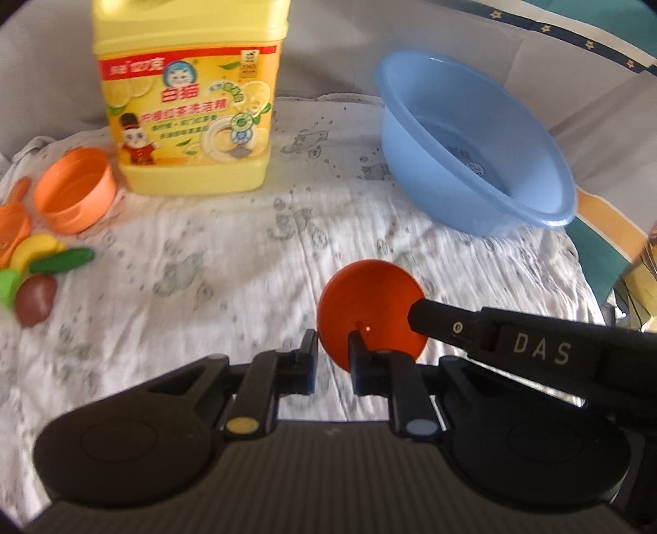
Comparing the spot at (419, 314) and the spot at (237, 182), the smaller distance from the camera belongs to the spot at (419, 314).
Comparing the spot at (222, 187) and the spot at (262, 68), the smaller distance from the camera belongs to the spot at (262, 68).
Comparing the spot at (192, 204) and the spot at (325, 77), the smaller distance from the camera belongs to the spot at (192, 204).
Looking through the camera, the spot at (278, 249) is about 10 inches away.
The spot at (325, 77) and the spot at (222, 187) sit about 8 inches from each other.
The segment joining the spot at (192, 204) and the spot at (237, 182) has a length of 2 inches.
